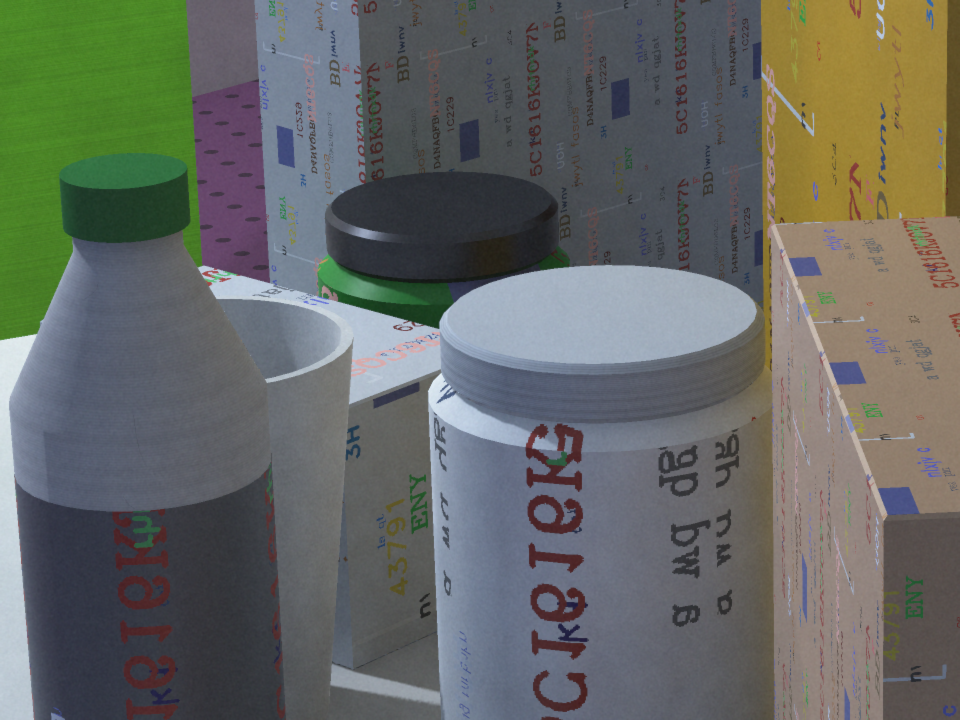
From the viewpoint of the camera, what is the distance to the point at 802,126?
980 mm

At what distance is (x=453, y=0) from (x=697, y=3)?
114 millimetres

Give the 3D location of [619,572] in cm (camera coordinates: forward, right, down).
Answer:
(86.0, 3.3, 5.0)

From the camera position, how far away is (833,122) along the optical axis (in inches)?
37.11

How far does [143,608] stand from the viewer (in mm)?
853

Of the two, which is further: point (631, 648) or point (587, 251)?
point (587, 251)

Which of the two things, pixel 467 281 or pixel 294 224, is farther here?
pixel 294 224

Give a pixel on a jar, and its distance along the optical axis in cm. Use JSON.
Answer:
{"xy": [604, 499], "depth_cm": 85.4}

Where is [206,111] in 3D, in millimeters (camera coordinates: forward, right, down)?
(4324, -326, -296)

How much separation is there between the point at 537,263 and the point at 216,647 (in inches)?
10.56

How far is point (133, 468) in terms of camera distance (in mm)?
842

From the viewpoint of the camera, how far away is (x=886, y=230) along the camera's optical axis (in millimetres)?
782

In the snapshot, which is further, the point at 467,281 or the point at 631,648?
the point at 467,281

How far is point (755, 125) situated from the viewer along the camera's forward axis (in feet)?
4.209

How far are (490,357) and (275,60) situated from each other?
13.66 inches

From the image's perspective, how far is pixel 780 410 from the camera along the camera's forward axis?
787 millimetres

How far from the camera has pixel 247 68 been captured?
14.575 ft

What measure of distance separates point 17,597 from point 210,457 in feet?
0.817
